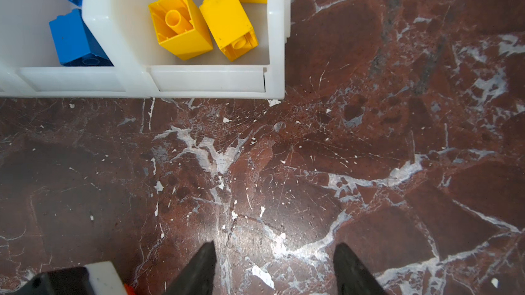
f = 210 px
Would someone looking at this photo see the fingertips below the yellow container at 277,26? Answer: yes
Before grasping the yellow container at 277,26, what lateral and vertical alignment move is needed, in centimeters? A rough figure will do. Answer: 0 centimetres right, then 8 centimetres up
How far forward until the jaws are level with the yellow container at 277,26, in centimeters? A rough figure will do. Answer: 8 centimetres
